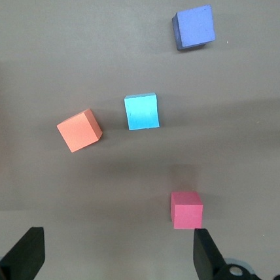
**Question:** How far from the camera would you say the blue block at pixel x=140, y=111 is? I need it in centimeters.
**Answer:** 47.4 centimeters

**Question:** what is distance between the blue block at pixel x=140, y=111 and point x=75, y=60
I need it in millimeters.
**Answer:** 173 millimeters

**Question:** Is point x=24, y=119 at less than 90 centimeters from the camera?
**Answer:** yes

